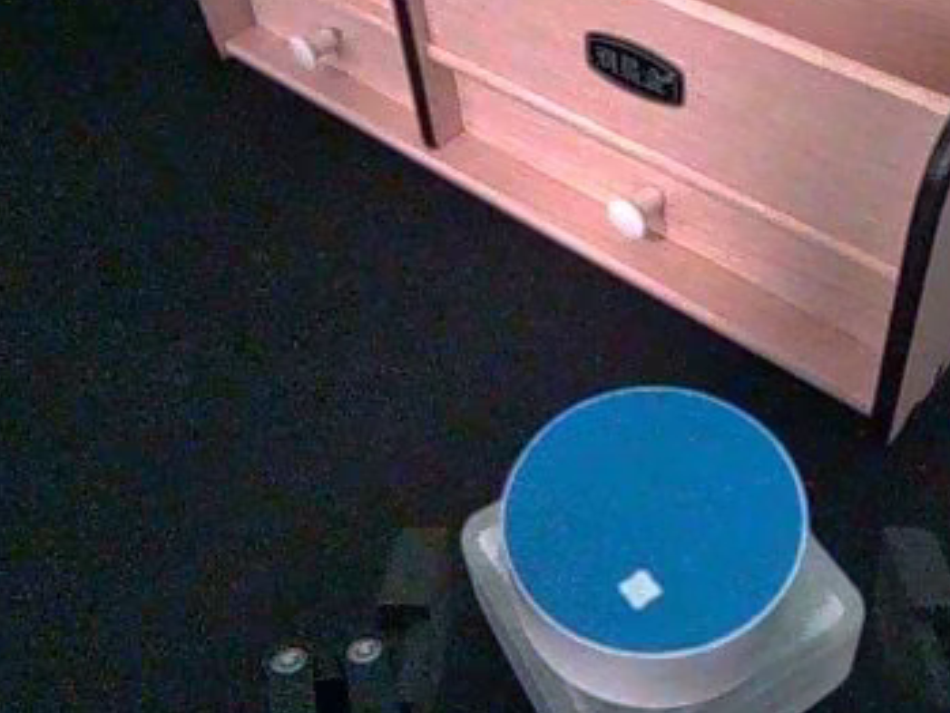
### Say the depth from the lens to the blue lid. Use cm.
roughly 18.4cm

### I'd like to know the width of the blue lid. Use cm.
roughly 5.2cm

